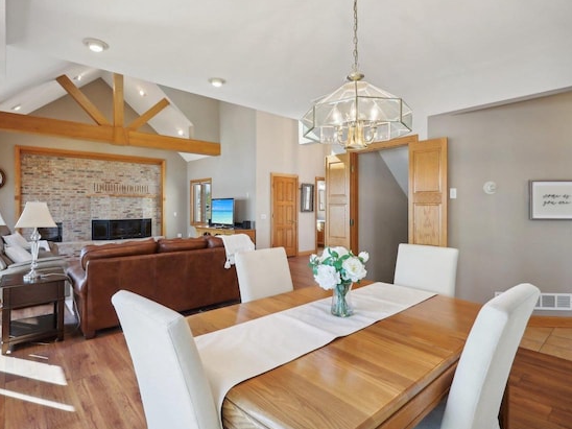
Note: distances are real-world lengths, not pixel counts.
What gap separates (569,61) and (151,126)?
9.54 meters

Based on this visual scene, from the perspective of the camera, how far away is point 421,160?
3.79 meters

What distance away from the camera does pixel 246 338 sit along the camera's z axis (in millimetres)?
1339

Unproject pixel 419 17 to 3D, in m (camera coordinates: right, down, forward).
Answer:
(0.83, -1.23, 2.04)

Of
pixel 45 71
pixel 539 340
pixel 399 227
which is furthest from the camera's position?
pixel 399 227

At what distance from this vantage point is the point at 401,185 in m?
5.36

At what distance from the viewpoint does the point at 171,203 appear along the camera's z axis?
31.2 feet

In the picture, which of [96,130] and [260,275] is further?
[96,130]

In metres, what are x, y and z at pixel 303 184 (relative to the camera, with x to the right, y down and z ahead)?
(0.43, -0.78, 8.26)

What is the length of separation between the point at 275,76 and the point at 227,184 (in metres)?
5.48

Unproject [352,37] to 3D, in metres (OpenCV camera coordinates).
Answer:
(0.46, -1.23, 2.26)

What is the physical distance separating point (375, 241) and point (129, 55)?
13.0 ft

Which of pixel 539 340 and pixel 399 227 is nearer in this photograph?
pixel 539 340

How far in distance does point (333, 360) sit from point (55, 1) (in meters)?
2.39

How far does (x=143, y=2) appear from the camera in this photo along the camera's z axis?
1.82 metres

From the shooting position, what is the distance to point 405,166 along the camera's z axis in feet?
16.5

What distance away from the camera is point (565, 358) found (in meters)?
2.71

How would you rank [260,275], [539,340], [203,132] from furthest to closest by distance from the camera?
1. [203,132]
2. [539,340]
3. [260,275]

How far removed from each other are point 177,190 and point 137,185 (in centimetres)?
115

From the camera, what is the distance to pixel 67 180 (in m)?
7.97

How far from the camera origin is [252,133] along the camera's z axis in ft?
24.3

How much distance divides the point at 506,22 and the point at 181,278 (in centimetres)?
343

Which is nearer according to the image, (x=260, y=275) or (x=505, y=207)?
(x=260, y=275)
